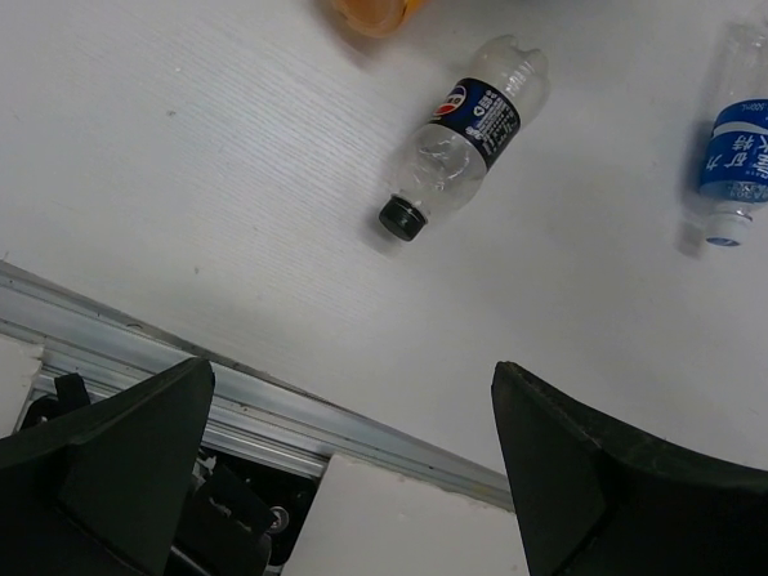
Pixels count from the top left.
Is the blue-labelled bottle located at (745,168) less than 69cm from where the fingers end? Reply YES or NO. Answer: YES
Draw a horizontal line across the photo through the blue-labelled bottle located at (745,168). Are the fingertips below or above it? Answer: below
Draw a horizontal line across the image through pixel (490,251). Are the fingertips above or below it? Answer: below
